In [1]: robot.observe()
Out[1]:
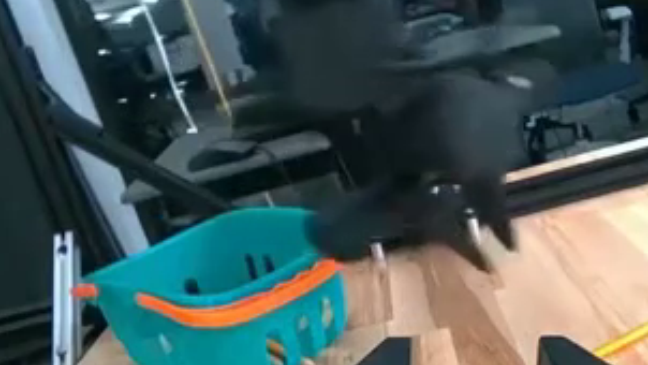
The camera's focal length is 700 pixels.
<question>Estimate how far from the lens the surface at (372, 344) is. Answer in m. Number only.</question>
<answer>0.55</answer>
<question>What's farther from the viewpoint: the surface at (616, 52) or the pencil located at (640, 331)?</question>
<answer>surface at (616, 52)</answer>
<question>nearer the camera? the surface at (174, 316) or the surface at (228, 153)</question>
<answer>surface at (174, 316)</answer>
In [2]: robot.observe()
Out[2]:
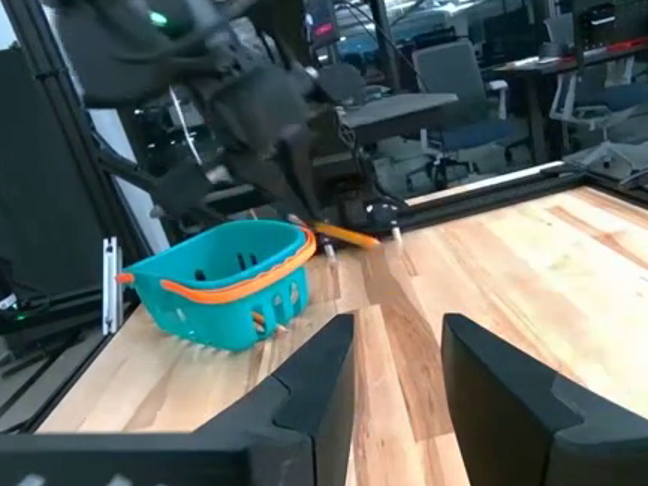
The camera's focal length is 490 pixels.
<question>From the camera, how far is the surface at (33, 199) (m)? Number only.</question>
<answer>2.67</answer>
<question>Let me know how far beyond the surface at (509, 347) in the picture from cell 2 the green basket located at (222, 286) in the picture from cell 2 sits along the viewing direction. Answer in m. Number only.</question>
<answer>0.39</answer>
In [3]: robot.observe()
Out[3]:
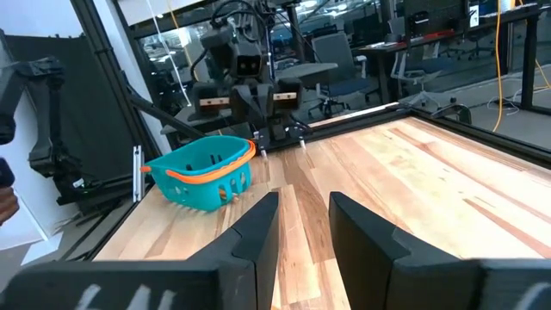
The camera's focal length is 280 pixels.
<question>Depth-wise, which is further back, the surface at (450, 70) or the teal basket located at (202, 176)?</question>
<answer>surface at (450, 70)</answer>
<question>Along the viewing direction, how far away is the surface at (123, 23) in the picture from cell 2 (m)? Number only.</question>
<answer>0.28</answer>
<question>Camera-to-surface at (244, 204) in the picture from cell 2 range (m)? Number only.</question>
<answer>1.16</answer>
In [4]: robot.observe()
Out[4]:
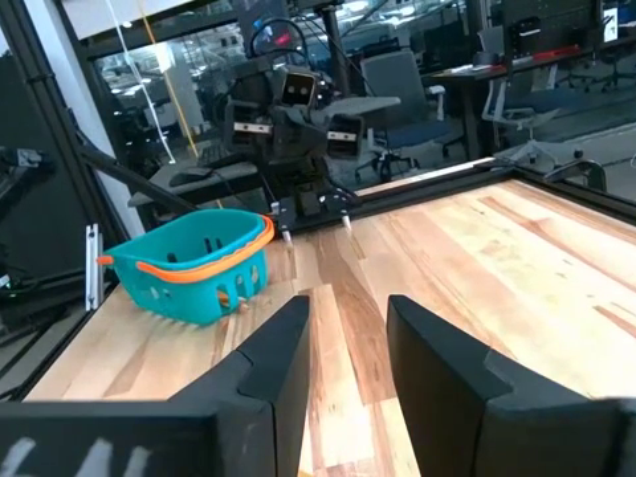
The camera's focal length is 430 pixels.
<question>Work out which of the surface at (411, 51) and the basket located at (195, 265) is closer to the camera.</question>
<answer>basket located at (195, 265)</answer>
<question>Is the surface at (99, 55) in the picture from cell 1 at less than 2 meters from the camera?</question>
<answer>No.</answer>
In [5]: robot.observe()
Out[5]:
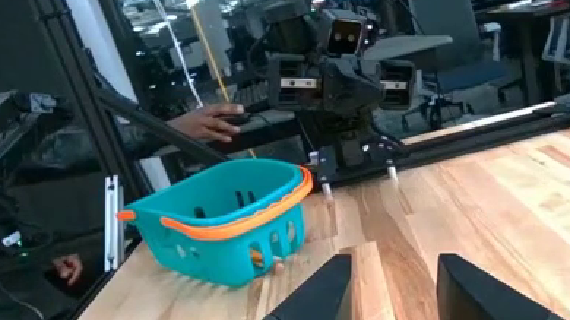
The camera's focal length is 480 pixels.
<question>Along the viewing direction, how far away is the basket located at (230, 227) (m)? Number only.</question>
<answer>0.47</answer>
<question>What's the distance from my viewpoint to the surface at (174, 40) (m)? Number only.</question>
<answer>3.52</answer>
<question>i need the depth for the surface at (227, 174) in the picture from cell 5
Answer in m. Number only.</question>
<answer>0.68</answer>
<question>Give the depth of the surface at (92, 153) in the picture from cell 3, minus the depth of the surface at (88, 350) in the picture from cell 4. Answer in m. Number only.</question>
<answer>2.02</answer>
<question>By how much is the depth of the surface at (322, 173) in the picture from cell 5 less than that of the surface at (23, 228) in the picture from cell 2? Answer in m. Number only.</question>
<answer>1.91</answer>
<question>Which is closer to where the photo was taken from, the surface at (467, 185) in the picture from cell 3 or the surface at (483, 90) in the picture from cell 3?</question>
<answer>surface at (467, 185) in the picture from cell 3</answer>
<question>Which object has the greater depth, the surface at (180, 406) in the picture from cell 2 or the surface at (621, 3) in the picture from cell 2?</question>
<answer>surface at (621, 3) in the picture from cell 2</answer>
